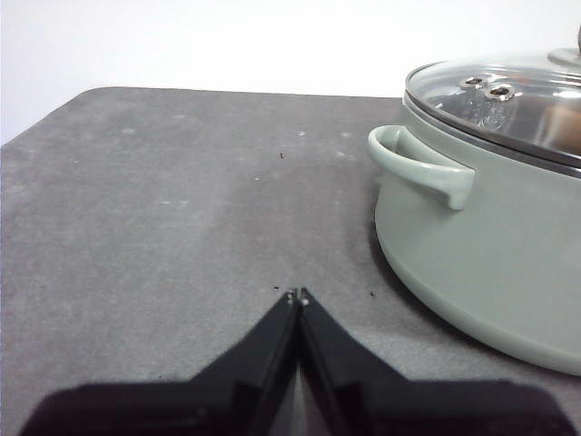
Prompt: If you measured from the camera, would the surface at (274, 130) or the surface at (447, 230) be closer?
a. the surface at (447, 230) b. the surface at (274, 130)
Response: a

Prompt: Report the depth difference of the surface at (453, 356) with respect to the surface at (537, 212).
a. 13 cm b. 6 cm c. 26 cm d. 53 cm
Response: b

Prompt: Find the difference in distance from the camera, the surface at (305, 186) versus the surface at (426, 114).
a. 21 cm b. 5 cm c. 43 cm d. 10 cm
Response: a

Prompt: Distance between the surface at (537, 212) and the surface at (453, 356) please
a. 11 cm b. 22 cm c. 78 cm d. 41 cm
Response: a

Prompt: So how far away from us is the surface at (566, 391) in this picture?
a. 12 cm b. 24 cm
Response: b

